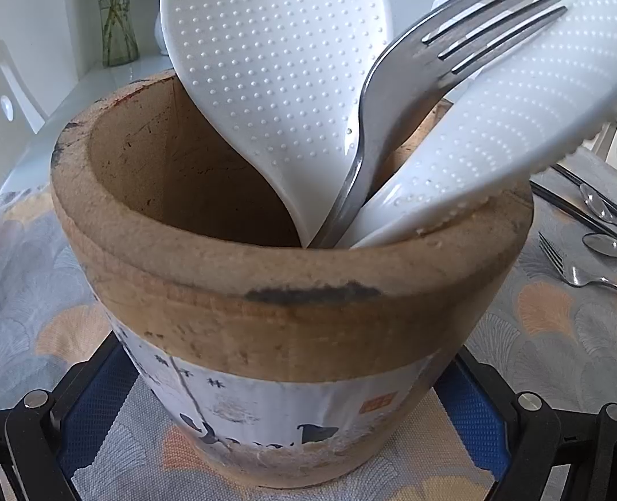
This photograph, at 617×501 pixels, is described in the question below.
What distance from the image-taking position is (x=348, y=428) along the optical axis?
0.206 ft

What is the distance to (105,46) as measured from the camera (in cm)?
60.1

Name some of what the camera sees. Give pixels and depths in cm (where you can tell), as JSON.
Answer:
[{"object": "fork", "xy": [426, 61]}, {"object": "counter", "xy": [597, 359]}, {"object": "wooden pot", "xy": [282, 278], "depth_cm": 3.5}]

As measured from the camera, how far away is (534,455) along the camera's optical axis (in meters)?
0.053

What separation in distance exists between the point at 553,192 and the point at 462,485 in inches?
11.18

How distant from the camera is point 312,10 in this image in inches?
2.96

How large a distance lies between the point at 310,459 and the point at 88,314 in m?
0.147

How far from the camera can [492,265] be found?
0.042 m

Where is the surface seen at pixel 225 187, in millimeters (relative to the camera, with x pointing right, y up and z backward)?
(-25, 19, -105)

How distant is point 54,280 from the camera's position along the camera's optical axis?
0.174 m

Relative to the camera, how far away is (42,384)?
12.6 centimetres

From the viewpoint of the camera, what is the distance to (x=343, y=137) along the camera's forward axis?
0.284ft

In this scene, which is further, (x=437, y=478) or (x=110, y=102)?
(x=437, y=478)

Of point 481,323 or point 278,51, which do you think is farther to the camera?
point 481,323

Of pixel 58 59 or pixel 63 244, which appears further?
pixel 58 59

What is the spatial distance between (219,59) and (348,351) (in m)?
0.077

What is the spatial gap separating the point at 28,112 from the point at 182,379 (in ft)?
2.329

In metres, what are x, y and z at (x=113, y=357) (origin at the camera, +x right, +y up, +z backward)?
(-0.053, -0.031, -0.084)
